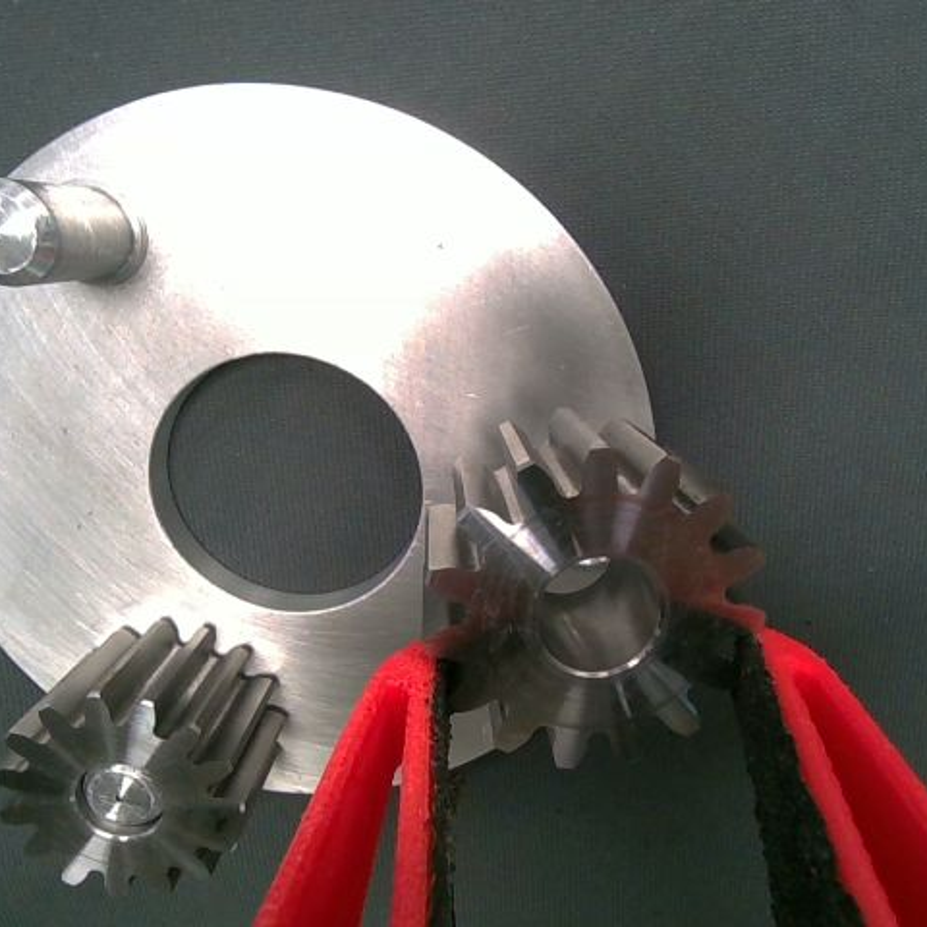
If I'm looking through this camera, how far away is the gear at (138, 763)? (Unit: meters)
0.118m
Let's figure out how wide the gear at (138, 763) is. (Unit: meters)
0.039m
If you measured straight from the gear at (138, 763) to the round shiny metal disc at (321, 226) with a ruler, what would you get? (Unit: meters)
0.091m
